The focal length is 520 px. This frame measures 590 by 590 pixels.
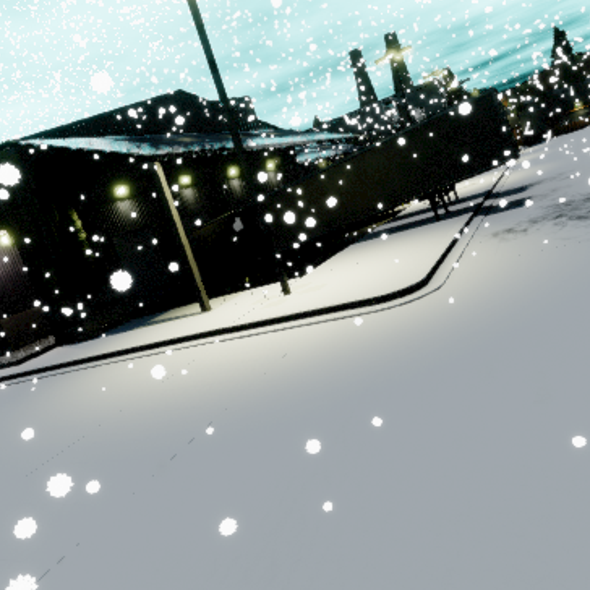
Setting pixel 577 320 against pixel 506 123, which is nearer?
pixel 577 320

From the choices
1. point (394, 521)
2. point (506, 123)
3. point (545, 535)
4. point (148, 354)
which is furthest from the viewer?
point (506, 123)

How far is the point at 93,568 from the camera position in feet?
17.3

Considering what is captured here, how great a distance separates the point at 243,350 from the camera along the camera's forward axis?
39.7 feet

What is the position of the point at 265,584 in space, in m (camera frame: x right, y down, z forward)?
(-0.25, 2.39, 4.27)

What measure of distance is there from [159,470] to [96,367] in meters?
9.71

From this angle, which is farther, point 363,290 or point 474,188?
point 474,188

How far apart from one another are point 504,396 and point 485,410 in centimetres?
38

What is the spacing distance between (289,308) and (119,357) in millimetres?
5806

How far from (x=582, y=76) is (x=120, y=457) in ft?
285

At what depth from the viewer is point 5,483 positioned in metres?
8.45

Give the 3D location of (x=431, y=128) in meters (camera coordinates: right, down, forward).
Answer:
(5.39, -6.57, 20.71)

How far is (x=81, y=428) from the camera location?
10.1 m

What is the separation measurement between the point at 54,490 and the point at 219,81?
13.5 m

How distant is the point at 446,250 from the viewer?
15.1m

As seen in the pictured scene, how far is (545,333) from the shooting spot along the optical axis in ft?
24.9

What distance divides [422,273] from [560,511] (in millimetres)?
9071

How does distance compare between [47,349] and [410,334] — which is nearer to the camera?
[410,334]

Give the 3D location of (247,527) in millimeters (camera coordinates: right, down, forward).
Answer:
(-483, 2319, 5140)

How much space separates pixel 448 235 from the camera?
1712cm

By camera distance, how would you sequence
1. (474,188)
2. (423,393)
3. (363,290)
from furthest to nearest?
(474,188) → (363,290) → (423,393)

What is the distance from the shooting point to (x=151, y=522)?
19.0 feet

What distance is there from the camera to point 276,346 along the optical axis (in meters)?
11.6
